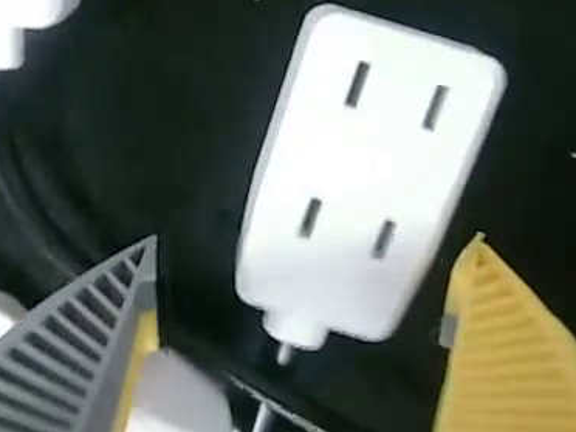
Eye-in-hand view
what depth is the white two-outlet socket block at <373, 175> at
Around 11.3 centimetres.
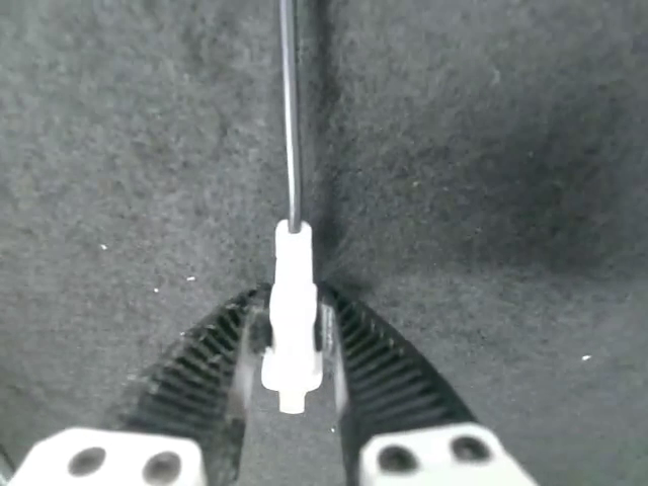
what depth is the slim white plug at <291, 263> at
Around 11.2 centimetres.
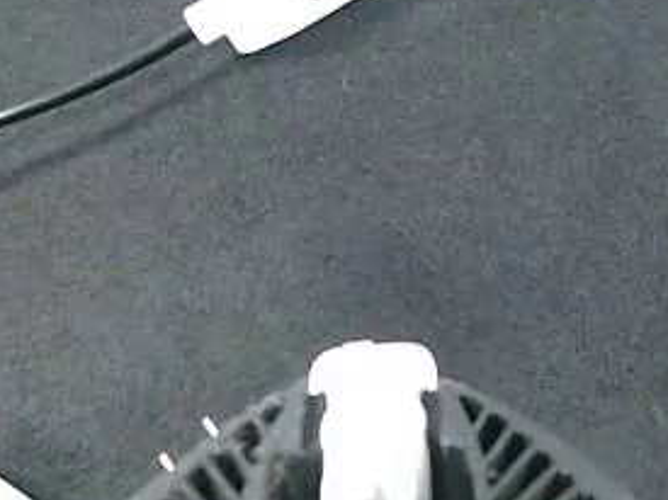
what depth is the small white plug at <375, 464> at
Around 12.1 centimetres.
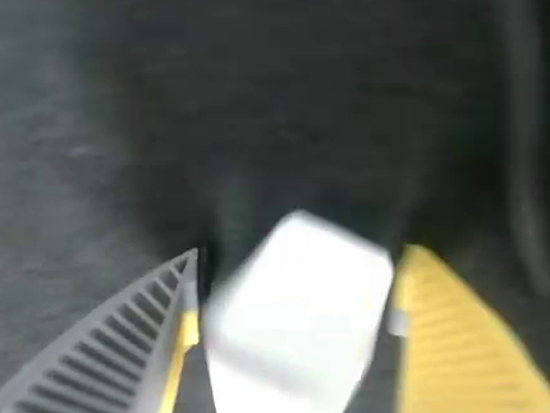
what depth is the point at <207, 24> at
Around 9.4 centimetres.
